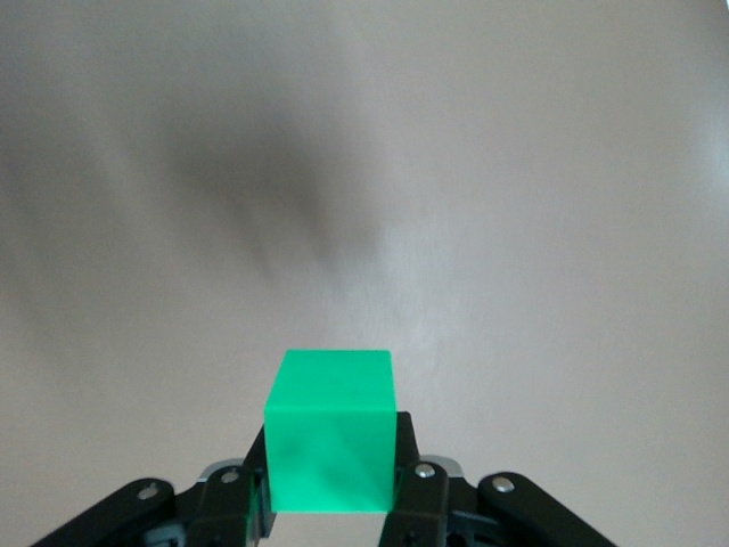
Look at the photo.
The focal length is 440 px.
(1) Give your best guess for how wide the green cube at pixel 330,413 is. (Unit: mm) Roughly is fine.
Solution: My estimate is 34 mm.
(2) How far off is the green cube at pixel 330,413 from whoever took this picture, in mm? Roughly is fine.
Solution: It's about 112 mm away.
